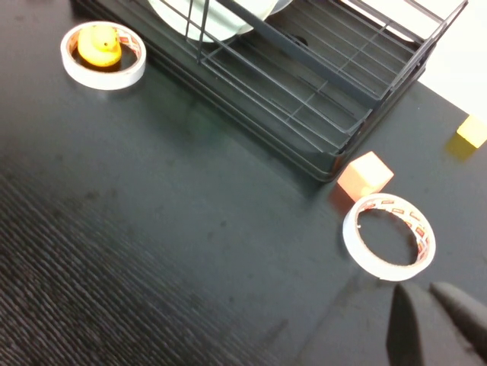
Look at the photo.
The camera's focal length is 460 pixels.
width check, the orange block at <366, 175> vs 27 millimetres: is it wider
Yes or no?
yes
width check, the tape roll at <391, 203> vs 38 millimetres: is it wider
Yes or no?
yes
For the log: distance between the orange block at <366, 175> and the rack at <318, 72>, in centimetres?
about 12.9 centimetres
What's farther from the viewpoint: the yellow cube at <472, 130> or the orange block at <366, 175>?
the yellow cube
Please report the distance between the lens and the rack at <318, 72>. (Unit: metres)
about 0.439 metres
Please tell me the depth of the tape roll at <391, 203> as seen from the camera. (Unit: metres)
about 0.516 metres
